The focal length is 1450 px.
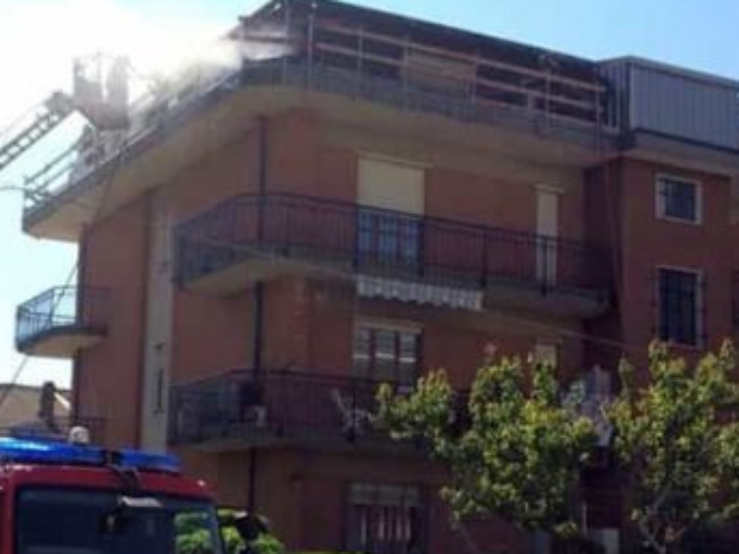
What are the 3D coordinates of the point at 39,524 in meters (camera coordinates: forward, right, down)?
(11.04, -2.56, 1.93)

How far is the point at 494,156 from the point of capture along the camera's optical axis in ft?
98.6

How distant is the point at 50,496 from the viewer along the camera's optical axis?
11.2 m

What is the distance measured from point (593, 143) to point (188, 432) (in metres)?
10.2

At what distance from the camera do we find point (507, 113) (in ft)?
94.7

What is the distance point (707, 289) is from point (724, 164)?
2704 mm

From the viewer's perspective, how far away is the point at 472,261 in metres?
28.8

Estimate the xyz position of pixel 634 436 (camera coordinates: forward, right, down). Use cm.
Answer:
(2159, 388, 235)

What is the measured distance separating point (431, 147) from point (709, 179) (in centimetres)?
687

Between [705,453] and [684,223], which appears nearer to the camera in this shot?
[705,453]

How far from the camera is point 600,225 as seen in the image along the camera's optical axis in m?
30.9

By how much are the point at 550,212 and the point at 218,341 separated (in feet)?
24.8

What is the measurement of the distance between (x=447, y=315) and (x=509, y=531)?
172 inches

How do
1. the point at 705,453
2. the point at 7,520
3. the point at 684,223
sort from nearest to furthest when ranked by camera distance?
1. the point at 7,520
2. the point at 705,453
3. the point at 684,223

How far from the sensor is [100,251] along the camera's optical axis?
35748 millimetres

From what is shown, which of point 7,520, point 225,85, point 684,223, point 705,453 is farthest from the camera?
point 684,223

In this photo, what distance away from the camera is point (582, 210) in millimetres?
31289

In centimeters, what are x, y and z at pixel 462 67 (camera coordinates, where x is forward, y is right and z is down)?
(2952, 185, -421)

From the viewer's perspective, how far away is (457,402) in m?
25.7

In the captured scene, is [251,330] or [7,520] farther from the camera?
[251,330]

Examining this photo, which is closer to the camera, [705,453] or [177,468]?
[177,468]

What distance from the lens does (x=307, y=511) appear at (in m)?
26.3

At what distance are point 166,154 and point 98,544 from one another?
20020 mm
